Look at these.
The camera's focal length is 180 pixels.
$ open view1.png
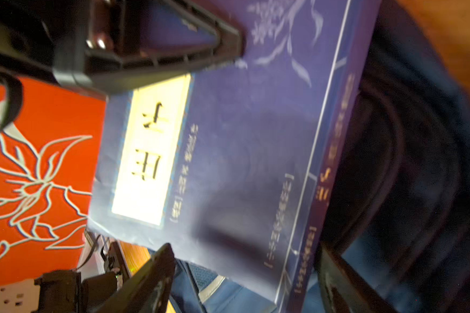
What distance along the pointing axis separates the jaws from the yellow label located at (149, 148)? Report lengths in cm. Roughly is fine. Approx. 4 centimeters.
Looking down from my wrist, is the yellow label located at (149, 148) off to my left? Yes.
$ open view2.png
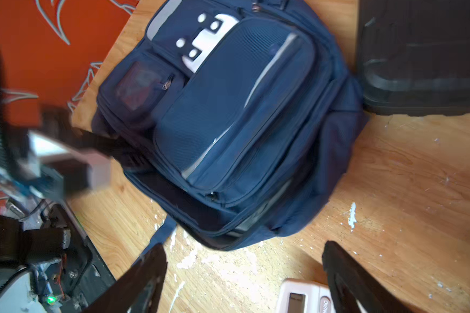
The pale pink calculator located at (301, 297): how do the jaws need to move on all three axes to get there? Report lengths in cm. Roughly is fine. 6 centimeters to the right, 13 centimeters down, 4 centimeters forward.
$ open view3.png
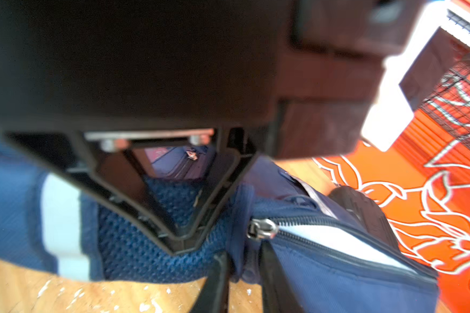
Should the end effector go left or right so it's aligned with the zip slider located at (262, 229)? Right.
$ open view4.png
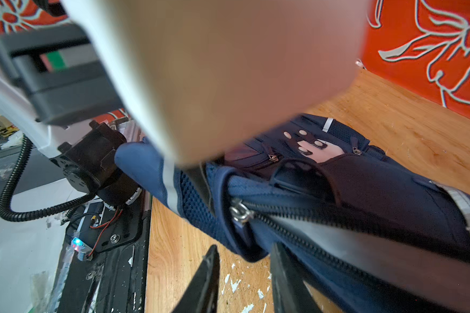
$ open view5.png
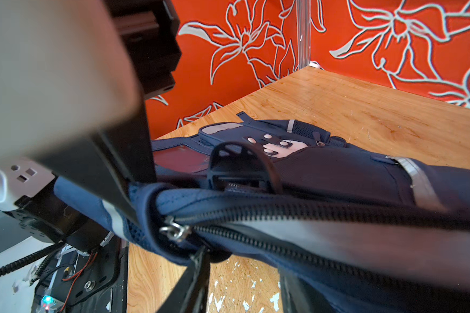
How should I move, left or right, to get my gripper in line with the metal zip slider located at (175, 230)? Left.
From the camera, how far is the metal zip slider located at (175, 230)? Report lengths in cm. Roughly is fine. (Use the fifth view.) Approx. 8 centimeters.
